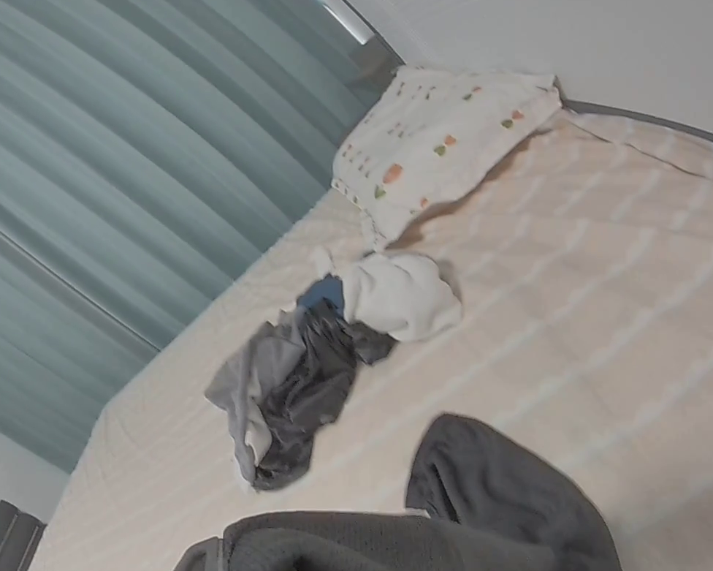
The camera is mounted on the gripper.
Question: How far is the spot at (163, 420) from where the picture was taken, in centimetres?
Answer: 93.5 cm

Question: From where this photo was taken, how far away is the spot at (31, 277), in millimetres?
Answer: 1475 mm

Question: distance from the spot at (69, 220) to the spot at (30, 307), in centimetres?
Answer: 61.3 cm

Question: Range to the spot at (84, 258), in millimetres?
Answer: 1519 mm

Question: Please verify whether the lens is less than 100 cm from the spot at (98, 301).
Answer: no

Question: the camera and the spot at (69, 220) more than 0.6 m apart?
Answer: yes

